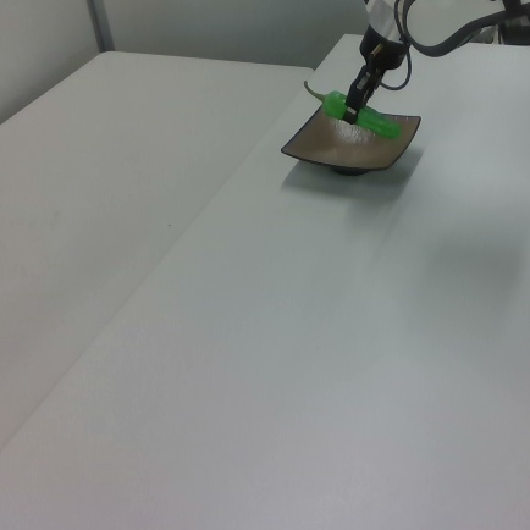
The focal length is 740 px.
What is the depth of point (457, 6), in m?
0.976
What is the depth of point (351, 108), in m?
1.265
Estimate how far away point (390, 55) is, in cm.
117.6
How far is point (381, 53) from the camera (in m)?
1.175
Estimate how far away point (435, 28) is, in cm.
99.7
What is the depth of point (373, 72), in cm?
120.0
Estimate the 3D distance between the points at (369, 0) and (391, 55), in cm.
9.4
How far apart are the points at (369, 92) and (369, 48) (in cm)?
8.1
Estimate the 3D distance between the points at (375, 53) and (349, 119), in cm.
13.8
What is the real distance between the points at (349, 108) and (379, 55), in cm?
11.8
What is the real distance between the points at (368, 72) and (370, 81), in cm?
1.4
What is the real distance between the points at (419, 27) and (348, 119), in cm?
29.6
